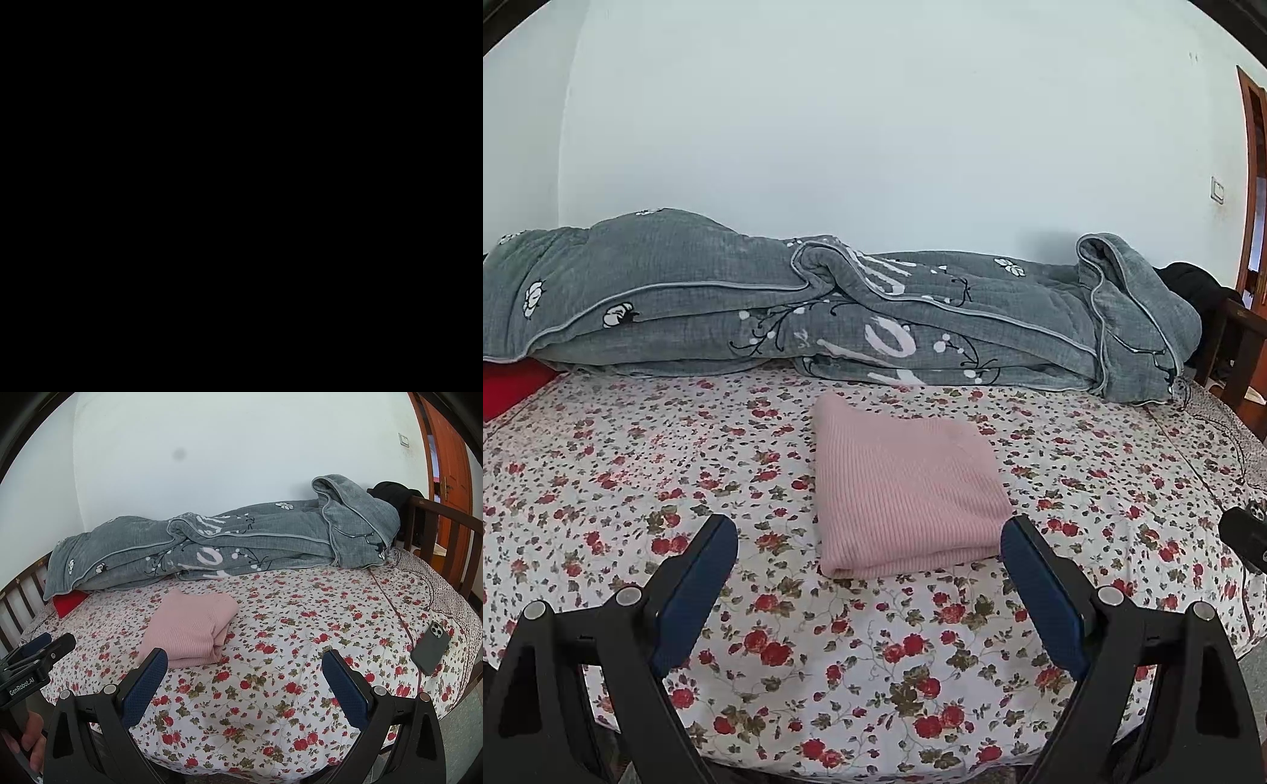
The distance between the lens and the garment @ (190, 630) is 35.7 centimetres.
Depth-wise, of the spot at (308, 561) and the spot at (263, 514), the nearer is the spot at (308, 561).
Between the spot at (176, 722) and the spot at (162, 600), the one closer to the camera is the spot at (176, 722).
